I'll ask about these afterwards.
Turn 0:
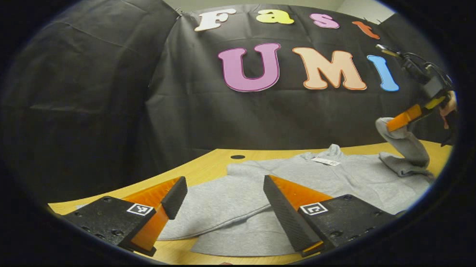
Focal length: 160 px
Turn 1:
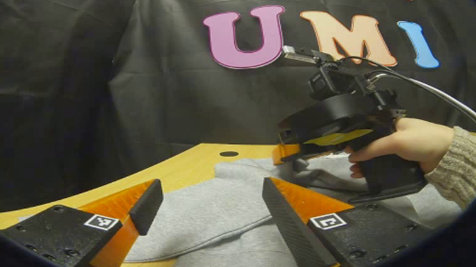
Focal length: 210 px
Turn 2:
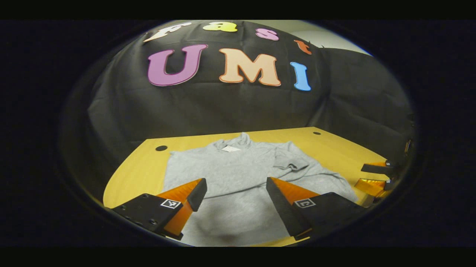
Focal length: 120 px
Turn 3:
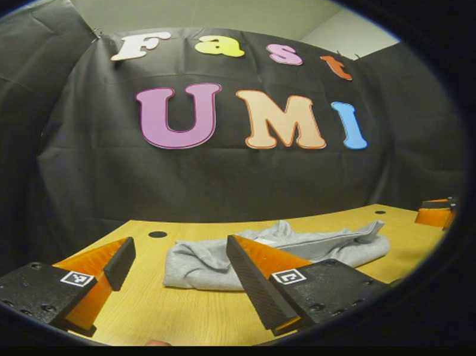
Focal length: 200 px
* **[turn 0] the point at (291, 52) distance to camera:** 606 mm
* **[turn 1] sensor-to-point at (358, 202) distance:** 167 mm
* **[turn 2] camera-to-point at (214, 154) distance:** 404 mm
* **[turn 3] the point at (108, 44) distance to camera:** 514 mm
